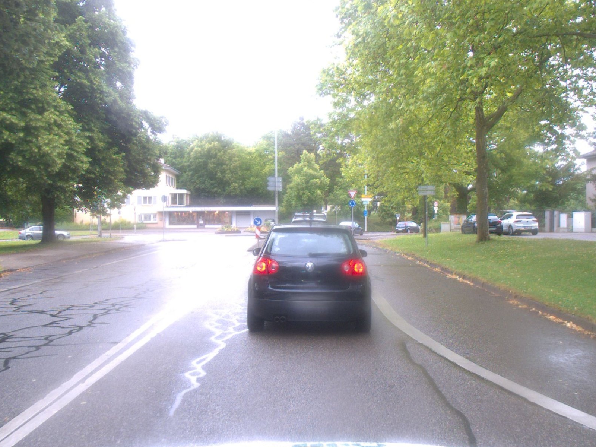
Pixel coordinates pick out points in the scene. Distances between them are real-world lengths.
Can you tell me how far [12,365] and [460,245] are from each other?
23.8m

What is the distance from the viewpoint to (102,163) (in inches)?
1366

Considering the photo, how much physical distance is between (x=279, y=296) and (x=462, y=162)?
34.2 metres

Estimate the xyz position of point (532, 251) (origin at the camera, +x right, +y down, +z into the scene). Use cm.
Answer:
(855, 97, 2176)

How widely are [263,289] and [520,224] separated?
3461 cm

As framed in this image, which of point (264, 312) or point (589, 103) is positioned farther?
point (589, 103)

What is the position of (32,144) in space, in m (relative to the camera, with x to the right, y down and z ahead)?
(-11.81, -3.36, 26.94)

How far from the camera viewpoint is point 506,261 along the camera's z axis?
19.5 metres

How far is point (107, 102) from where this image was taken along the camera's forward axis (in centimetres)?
3379

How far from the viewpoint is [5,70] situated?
410 inches

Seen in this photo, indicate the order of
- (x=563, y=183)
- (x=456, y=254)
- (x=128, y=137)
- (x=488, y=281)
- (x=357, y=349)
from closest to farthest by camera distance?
(x=357, y=349)
(x=488, y=281)
(x=456, y=254)
(x=128, y=137)
(x=563, y=183)

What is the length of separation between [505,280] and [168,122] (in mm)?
27354

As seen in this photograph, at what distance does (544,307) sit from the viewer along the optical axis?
434 inches

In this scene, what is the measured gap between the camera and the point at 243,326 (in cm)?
891

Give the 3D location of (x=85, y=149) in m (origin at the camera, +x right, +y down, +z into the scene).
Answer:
(-10.76, -3.57, 30.67)

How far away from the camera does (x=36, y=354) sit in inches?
274

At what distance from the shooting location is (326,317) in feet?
25.1

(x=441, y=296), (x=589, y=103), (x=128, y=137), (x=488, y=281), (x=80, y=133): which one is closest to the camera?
(x=441, y=296)

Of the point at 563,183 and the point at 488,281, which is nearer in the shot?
the point at 488,281

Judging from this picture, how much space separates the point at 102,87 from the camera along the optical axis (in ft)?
111

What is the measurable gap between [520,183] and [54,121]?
3894 centimetres

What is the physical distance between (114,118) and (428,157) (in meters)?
20.0

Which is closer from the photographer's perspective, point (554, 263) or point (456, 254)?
point (554, 263)
